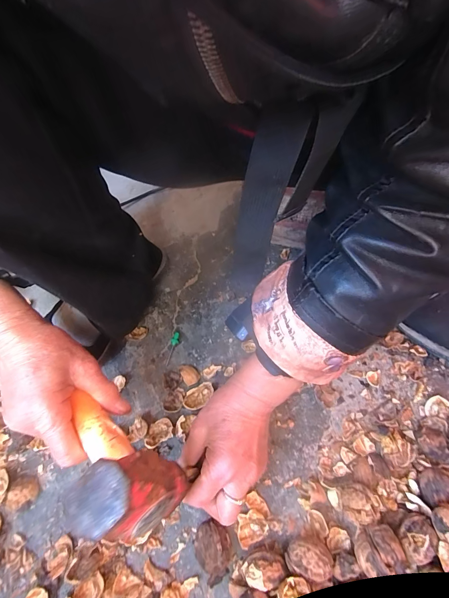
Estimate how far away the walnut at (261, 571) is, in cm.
24.9
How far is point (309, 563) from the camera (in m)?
0.237
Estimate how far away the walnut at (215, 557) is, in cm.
25.8
